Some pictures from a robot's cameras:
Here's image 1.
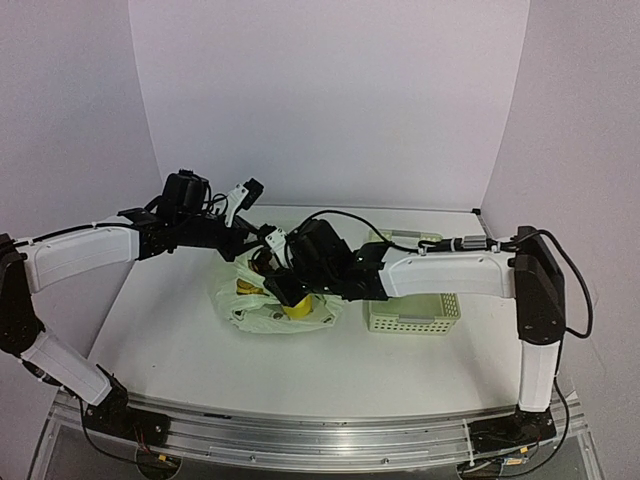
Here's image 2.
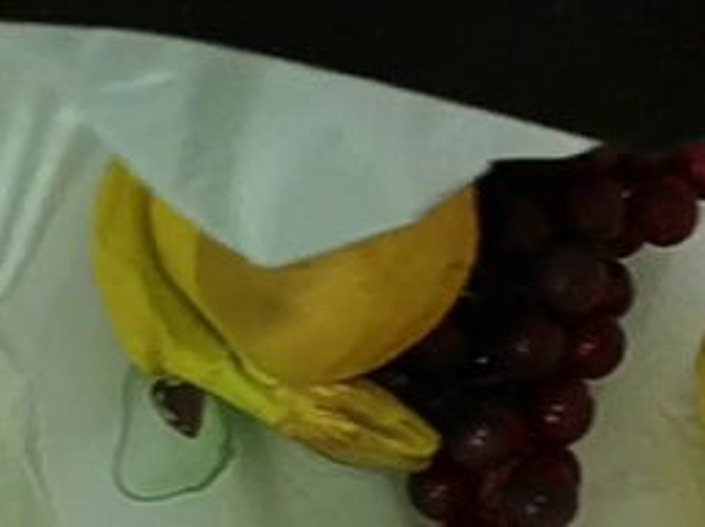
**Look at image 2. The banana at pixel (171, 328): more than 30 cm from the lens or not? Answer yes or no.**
no

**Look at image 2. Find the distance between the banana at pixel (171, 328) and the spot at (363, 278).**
6.0 cm

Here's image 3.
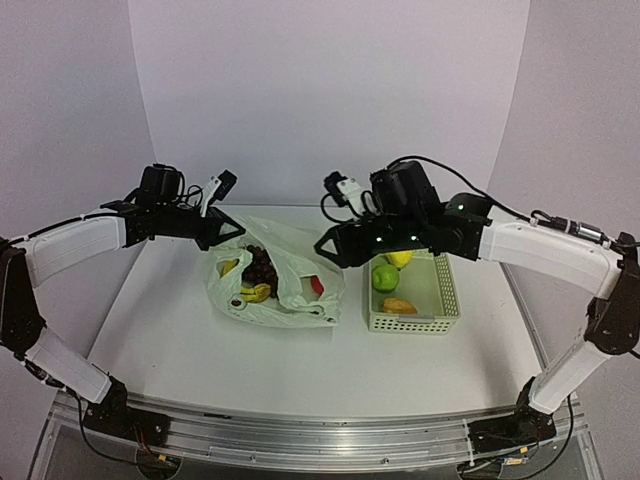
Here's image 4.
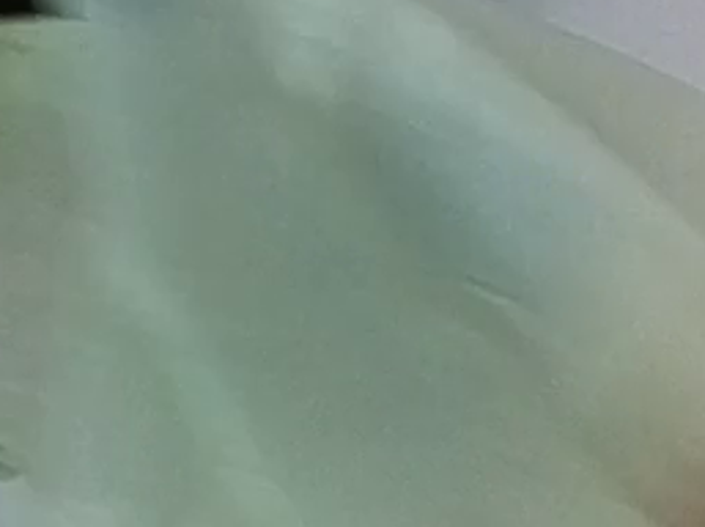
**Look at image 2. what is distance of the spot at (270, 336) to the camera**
19.8 cm

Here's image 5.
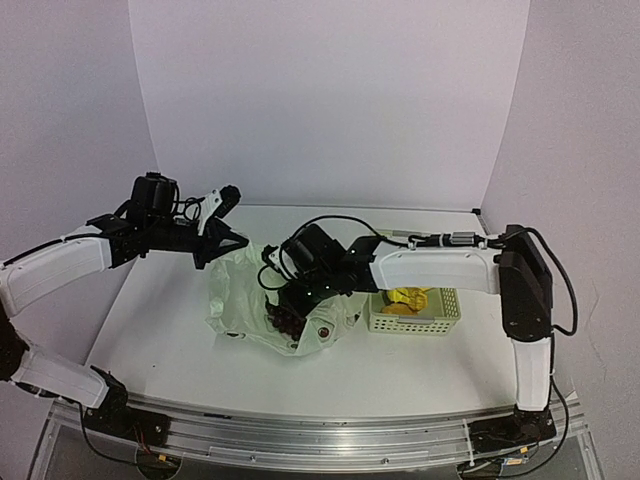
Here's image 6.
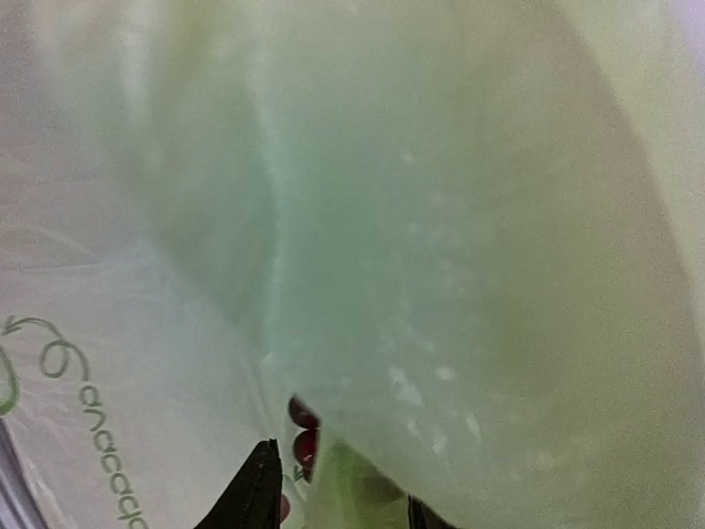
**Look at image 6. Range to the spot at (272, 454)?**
8.6 cm

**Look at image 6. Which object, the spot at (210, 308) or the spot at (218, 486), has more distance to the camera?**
the spot at (210, 308)

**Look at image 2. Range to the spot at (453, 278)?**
21.2 cm

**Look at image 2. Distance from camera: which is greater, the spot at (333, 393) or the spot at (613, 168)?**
the spot at (613, 168)

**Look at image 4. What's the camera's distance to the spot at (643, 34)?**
50.1 cm

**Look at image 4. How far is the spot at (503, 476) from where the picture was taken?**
38.0 cm

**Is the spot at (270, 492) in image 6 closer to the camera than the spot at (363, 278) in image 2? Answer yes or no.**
yes

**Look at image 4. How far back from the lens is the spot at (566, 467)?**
37.8 cm

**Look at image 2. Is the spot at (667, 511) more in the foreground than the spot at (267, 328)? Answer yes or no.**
no

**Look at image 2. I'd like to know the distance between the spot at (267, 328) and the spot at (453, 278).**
4.4 cm

